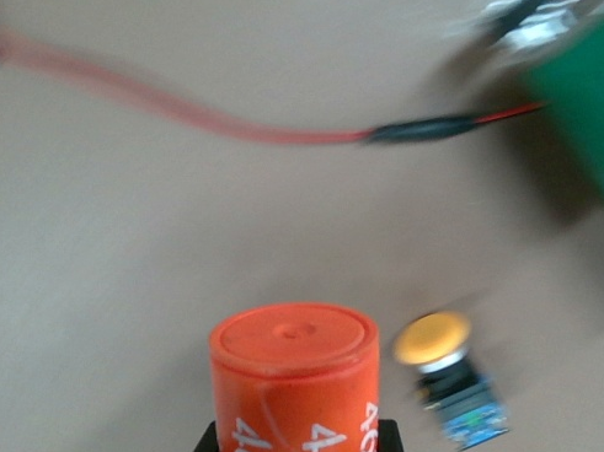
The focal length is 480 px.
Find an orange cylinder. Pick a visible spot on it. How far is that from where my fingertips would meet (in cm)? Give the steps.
Where the fingertips would meet: at (303, 445), depth ≈ 16.4 cm
Orange cylinder: at (295, 365), depth ≈ 11.0 cm
Ahead = object depth - fingertip depth = 11.0 - 16.4 = -5.4 cm
Right of the fingertips ≈ 0.2 cm
Down from the fingertips ≈ -3.9 cm
Total distance = √(ahead² + right² + down²) = √((-5.4)² + 0.2² + (-3.9)²) = 6.7 cm
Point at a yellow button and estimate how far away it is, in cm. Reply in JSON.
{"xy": [432, 337], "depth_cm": 26.3}
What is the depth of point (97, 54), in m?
0.235
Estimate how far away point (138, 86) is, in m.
0.240
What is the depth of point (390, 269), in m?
0.275
